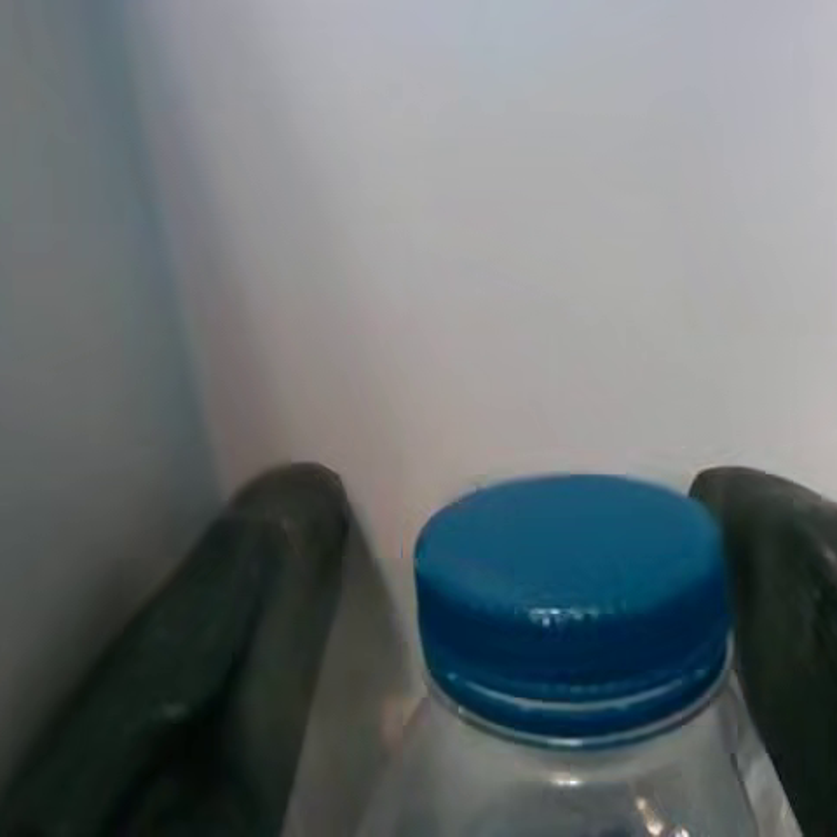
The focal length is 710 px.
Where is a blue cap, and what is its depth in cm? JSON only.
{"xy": [572, 592], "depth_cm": 6.4}
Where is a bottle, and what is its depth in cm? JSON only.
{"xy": [572, 715], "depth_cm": 6.4}
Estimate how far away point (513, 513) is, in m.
0.08
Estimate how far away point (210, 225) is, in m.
0.09
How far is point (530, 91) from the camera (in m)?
0.09
